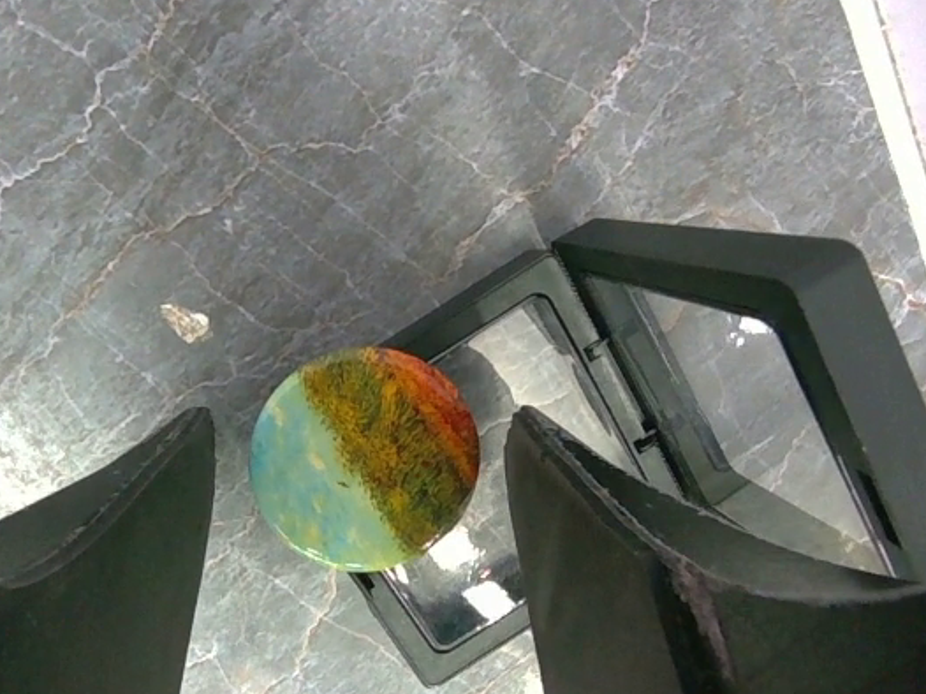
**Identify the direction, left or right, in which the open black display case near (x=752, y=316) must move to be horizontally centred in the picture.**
left

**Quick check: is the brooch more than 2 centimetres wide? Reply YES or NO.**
YES

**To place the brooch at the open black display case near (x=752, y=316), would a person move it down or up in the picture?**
up

